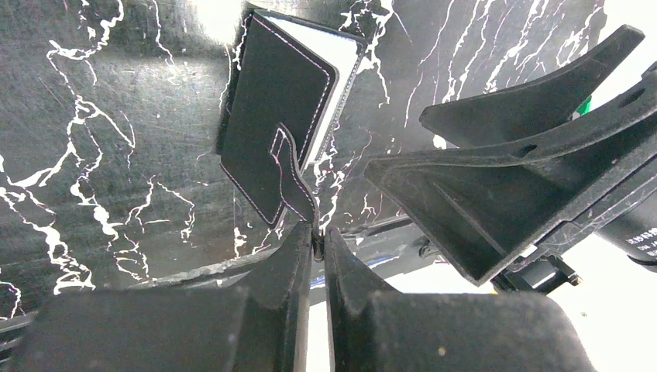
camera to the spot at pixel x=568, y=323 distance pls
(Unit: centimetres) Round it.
3 cm.
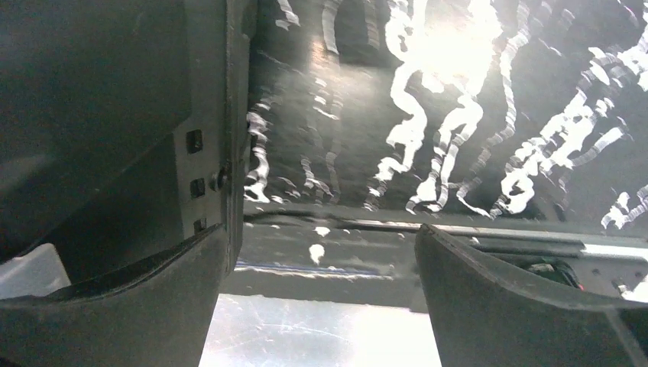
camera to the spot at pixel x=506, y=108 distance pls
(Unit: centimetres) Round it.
24 cm.
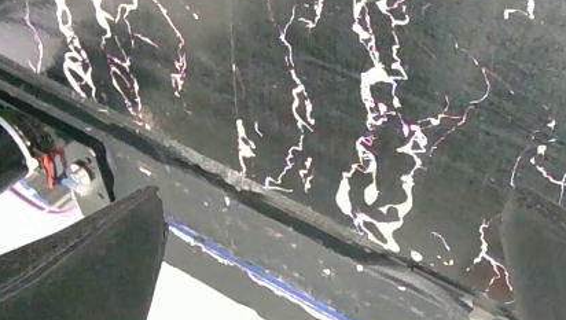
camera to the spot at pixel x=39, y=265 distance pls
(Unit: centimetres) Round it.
10 cm.
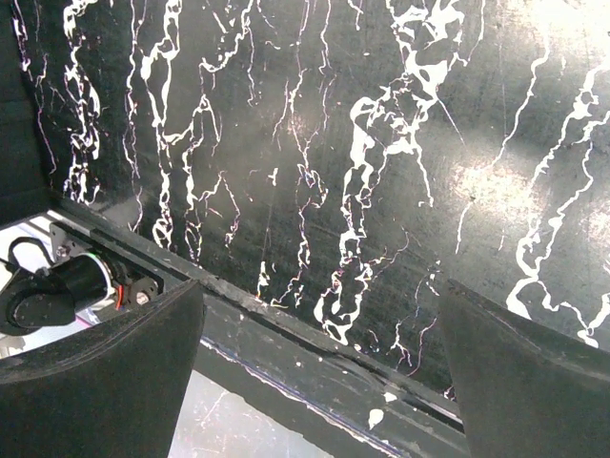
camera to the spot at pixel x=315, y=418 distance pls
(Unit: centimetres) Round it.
43 cm.
